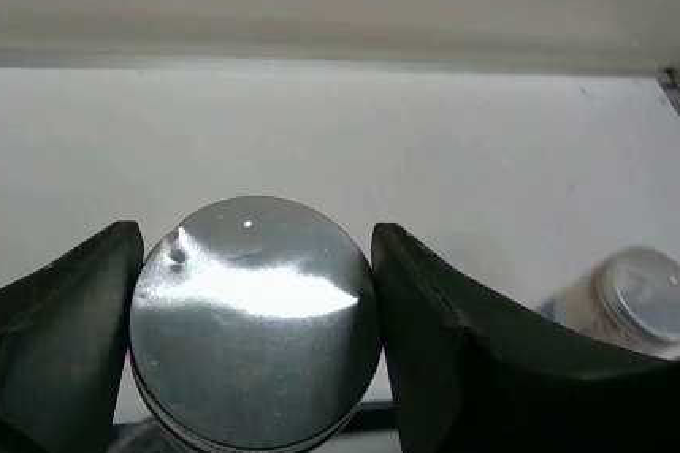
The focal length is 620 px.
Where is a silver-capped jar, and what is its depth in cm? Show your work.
Location: (257, 342)
Opposite edges: (146, 401), (364, 257)
Apparent size = √((364 − 146)² + (401 − 257)²) = 261 px
Actual size ≈ 6.0 cm
Depth = focal length × actual size / apparent size = 620 × 6.0 / 261 = 14.3 cm
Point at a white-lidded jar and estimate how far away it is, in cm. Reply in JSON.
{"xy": [641, 303], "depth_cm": 34.5}
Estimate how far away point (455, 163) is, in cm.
56.9
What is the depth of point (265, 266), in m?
0.14
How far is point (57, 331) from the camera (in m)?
0.09
